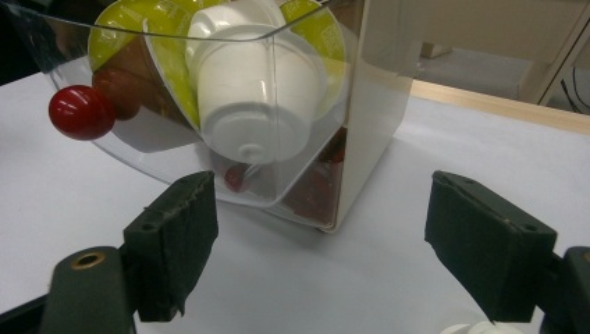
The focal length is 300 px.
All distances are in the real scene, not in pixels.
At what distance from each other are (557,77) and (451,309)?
158.3cm

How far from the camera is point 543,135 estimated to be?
1.033ft

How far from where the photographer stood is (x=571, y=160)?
0.285m

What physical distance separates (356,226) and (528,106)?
33.9 centimetres

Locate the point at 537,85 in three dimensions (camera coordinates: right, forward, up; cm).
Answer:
(113.0, 139.3, 37.7)

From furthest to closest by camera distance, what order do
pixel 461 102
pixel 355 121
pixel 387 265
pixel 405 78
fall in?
pixel 461 102 → pixel 405 78 → pixel 387 265 → pixel 355 121

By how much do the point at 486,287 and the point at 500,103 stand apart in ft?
1.386

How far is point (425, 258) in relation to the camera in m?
0.209

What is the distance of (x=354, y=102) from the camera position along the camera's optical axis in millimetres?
140

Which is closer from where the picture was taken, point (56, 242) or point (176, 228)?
point (176, 228)

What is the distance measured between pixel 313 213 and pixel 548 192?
21.2cm

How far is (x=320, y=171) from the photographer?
17.2 centimetres

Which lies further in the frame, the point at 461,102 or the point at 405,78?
the point at 461,102

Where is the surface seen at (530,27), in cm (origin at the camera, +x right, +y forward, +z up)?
(97.7, 124.1, 57.7)

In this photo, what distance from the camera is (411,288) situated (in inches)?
7.59

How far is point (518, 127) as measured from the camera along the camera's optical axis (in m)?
0.326

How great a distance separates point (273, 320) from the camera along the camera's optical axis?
0.178m
